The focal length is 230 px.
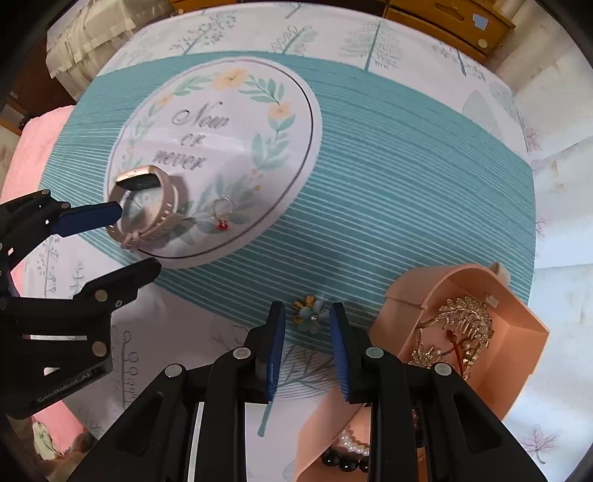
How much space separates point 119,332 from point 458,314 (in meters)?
0.261

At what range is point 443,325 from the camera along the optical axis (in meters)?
0.131

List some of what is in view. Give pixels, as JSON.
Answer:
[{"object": "pink box", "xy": [518, 333]}]

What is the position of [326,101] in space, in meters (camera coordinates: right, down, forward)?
(0.016, -0.119, 0.147)

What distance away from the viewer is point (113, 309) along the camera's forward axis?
0.083 m

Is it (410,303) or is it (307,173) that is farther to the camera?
(307,173)

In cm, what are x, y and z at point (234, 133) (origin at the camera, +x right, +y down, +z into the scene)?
(-5.3, -9.0, 14.5)

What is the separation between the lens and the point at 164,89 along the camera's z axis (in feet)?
0.496

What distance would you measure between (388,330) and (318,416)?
0.241 feet

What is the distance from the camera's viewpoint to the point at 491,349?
0.426ft

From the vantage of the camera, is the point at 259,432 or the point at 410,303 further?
the point at 259,432

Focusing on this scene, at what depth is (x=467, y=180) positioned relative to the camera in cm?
14.3

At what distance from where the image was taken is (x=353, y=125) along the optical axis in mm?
146

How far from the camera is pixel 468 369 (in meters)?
0.121

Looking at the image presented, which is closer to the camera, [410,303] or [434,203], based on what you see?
[410,303]

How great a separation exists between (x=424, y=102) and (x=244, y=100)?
156 millimetres

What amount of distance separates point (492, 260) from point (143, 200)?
283mm

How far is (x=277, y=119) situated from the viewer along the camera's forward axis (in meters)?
0.146
